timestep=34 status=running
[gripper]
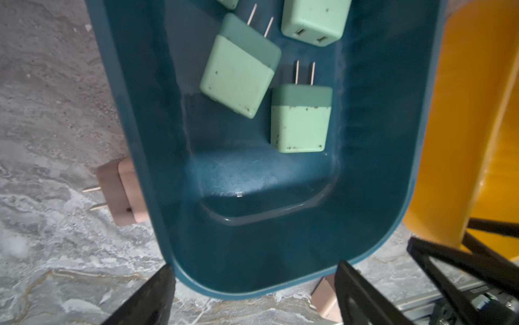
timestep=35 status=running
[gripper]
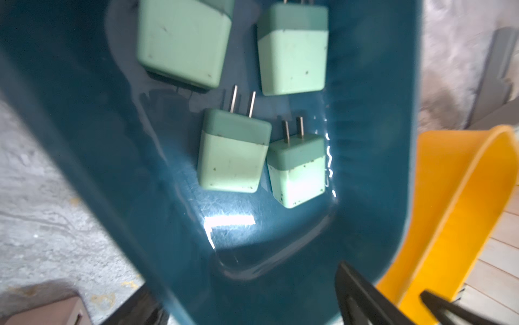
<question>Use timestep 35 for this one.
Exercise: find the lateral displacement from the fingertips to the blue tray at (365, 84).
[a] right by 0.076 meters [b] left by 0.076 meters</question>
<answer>[a] right by 0.076 meters</answer>
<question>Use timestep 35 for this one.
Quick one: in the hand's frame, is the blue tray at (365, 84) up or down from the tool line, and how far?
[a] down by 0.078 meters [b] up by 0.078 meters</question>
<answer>[b] up by 0.078 meters</answer>
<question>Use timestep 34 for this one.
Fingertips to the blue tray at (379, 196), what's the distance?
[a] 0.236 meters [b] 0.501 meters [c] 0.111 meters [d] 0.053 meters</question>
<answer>[c] 0.111 meters</answer>
